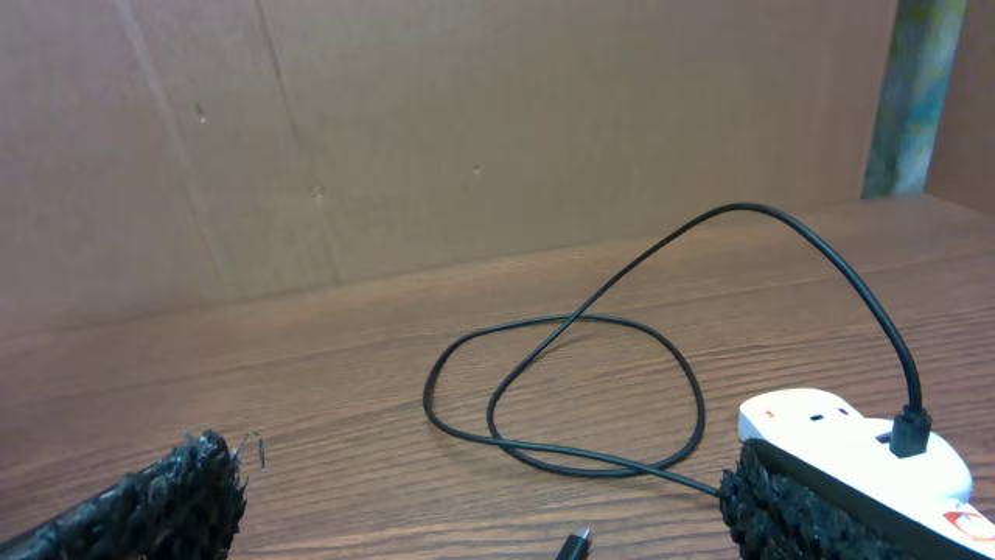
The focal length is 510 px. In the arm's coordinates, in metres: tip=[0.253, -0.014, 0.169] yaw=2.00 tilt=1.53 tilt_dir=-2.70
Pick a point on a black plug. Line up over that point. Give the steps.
Black plug: at (913, 422)
Going straight down, the gripper lands: below the picture
Offset right in the picture ≈ 0.118 m
Offset up in the picture ≈ 0.045 m
Picture right, in the arm's axes = (cos(yaw), sin(yaw)) = (cos(2.00), sin(2.00)) = (-0.416, 0.909)
Picture up, in the arm's axes = (-sin(yaw), cos(yaw)) = (-0.909, -0.416)
Move = offset right × picture right + offset up × picture up = 0.118 × (-0.416, 0.909) + 0.045 × (-0.909, -0.416) = (-0.090, 0.089) m
Goal = tip + move = (0.253, -0.014) + (-0.090, 0.089) = (0.163, 0.075) m
Distance to move = √((-0.090)² + 0.089²) = 0.127 m
Lined up before moving (within 0.02 m)? 0.127 ≥ 0.02, so no
